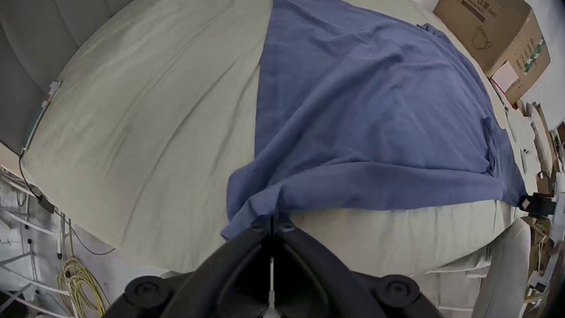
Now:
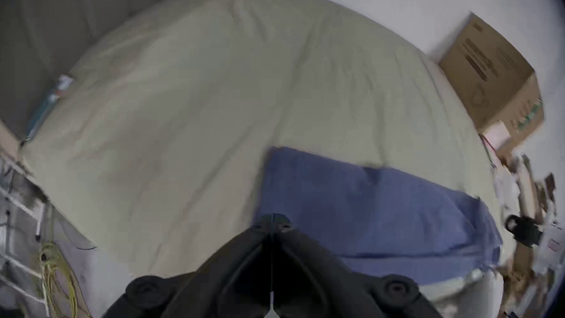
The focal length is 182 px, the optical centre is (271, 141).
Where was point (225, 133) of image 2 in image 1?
[202, 85]
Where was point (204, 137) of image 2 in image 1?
[180, 93]
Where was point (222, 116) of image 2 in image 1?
[198, 70]
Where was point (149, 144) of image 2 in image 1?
[126, 114]
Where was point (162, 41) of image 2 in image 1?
[138, 25]
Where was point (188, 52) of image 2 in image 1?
[163, 26]
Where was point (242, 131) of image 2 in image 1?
[220, 80]
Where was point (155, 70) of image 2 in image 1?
[132, 50]
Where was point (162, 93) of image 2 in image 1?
[139, 66]
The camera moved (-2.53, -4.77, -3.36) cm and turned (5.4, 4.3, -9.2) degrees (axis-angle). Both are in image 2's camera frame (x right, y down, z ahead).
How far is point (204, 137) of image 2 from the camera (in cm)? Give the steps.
Same point in image 1: (180, 93)
Lens distortion: too large to triangulate
Estimated depth ~ 21.2 cm
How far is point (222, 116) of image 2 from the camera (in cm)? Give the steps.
Same point in image 1: (198, 70)
Lens distortion: too large to triangulate
Estimated depth ~ 23.1 cm
